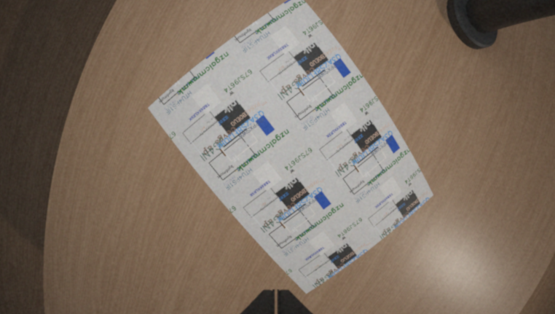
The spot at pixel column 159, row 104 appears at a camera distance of 27 cm.
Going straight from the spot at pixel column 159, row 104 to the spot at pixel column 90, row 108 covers 10 cm.
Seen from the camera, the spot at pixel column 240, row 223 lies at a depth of 30 cm.
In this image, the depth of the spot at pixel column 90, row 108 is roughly 26 cm.
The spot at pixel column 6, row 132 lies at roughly 85 cm from the camera.
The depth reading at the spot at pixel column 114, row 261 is 29 cm.
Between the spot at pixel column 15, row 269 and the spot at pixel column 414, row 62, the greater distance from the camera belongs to the spot at pixel column 15, row 269.
